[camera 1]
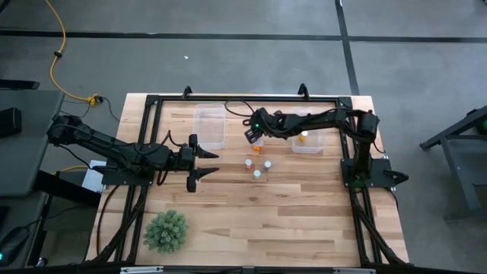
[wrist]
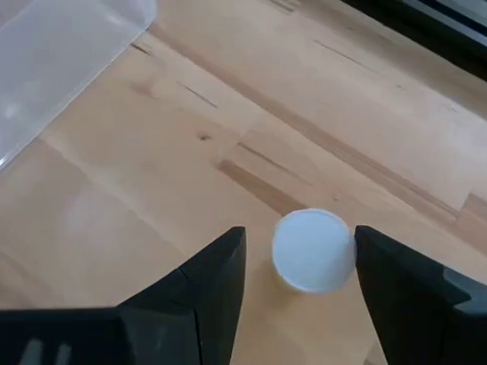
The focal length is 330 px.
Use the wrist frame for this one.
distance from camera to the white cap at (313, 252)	0.098 metres
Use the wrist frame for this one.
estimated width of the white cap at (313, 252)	0.026 metres
